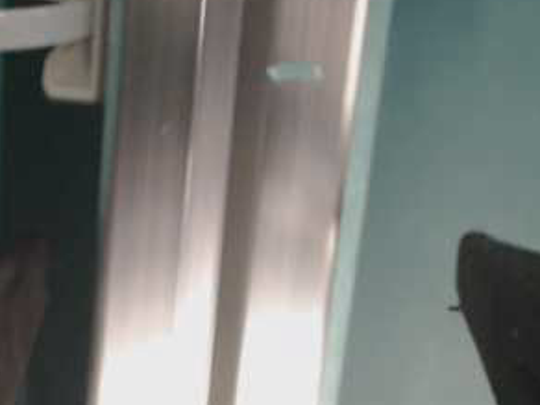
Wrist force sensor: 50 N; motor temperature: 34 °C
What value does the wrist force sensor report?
The wrist force sensor reports 50 N.
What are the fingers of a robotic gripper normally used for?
Grasping objects
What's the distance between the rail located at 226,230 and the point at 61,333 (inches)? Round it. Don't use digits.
three inches
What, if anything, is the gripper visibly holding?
The gripper is not visibly holding anything.
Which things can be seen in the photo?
Shiny metal strips, blue-green surfaces, a pale fitting, dark finger-like shapes
